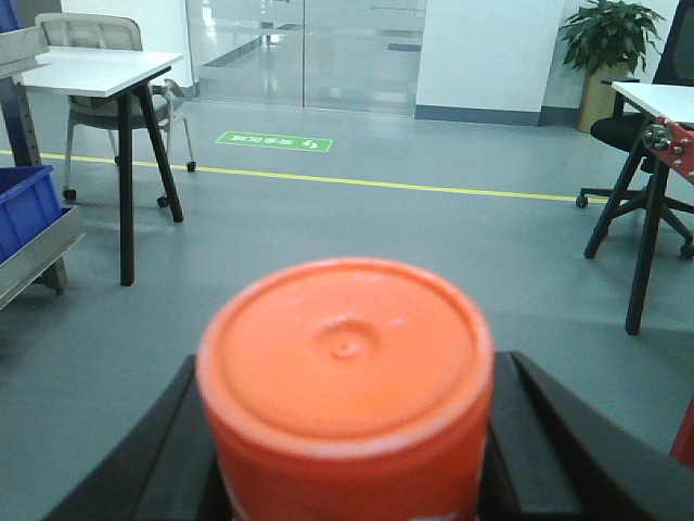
Prompt: Give the depth of the orange capacitor at pixel (345, 364) relative to the camera.
Options: 0.08 metres | 0.16 metres | 0.04 metres | 0.02 metres
Response: 0.08 metres

Prompt: What's the range from the camera to point (141, 49)?
Options: 0.53 metres | 1.10 metres | 2.32 metres | 4.85 metres
Response: 2.32 metres

Prompt: Point (51, 454) and point (34, 377): which one is nearer to the camera?
Options: point (51, 454) | point (34, 377)
Response: point (51, 454)

Prompt: distance from camera to point (407, 284)?
Options: 0.09 metres | 0.20 metres
Response: 0.09 metres

